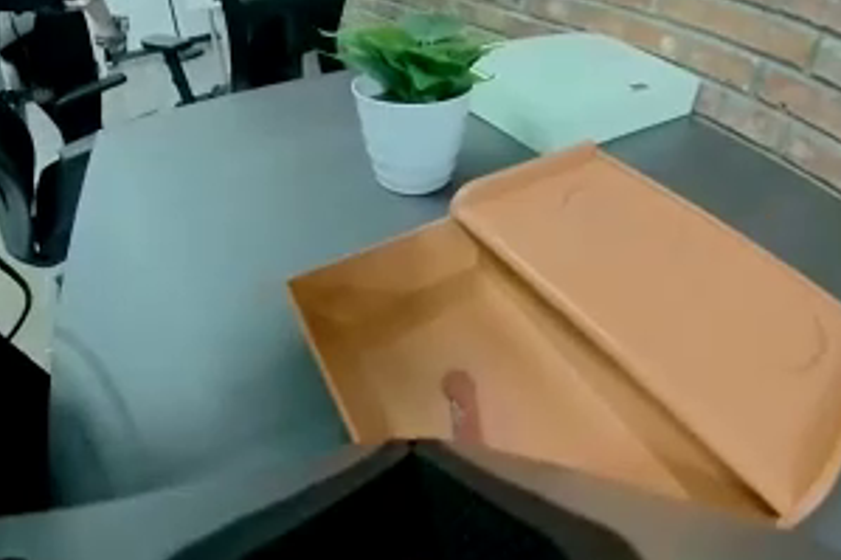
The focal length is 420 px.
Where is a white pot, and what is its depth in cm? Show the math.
Pixel: (414, 142)
Edges: (365, 132), (459, 148)
Span in the image = √((459 − 365)² + (148 − 132)²) = 95 px
Real span ≈ 9.0 cm
Depth = focal length × real span / span in the image = 420 × 9.0 / 95 = 39.8 cm
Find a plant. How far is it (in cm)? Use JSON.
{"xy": [420, 63], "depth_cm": 34.4}
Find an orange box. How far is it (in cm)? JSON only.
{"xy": [583, 322], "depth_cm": 21.9}
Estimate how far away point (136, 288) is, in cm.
32.3
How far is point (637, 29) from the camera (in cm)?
64.2
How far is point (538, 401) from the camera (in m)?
0.246
